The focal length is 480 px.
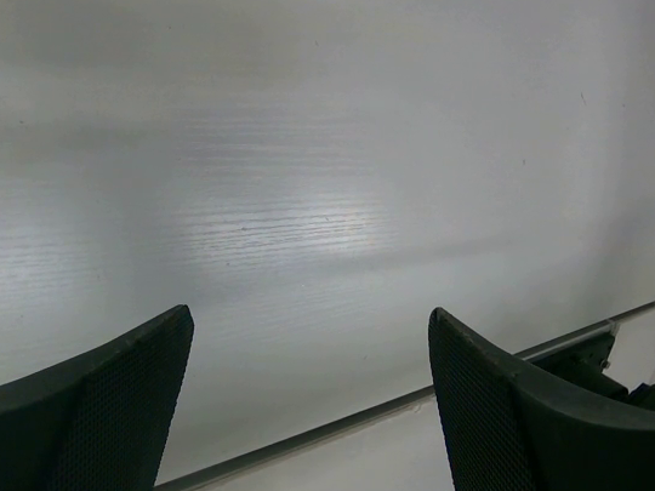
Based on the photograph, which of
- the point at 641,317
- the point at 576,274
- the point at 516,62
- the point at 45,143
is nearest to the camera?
the point at 45,143

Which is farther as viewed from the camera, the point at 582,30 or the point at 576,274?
the point at 576,274

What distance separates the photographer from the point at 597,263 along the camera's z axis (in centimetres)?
49.1

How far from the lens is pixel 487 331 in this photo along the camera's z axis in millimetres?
424

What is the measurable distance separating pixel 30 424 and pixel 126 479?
0.132ft

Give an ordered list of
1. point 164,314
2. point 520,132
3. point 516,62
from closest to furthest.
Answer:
point 164,314 < point 516,62 < point 520,132

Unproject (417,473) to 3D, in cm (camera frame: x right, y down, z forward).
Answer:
(8.5, 21.4, 44.0)

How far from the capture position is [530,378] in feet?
0.292

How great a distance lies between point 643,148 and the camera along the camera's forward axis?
0.453 meters

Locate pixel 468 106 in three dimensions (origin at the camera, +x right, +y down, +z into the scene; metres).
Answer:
(0.091, -0.090, 0.309)

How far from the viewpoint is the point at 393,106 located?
0.908ft

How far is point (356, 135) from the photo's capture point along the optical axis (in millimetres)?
270

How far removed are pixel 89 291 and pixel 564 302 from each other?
0.442 metres

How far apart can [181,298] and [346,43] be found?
6.19 inches

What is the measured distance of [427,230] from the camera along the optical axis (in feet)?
1.088

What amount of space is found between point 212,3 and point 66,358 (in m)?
0.177

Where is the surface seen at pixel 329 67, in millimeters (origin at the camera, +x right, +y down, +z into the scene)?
(1, -91, 246)

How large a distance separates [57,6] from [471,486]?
0.206 meters

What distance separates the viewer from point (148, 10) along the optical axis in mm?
193

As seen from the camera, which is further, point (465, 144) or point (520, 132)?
point (520, 132)

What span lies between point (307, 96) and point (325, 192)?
0.054 meters

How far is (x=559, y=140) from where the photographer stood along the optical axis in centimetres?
37.4

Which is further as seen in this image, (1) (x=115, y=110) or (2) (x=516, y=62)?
(2) (x=516, y=62)
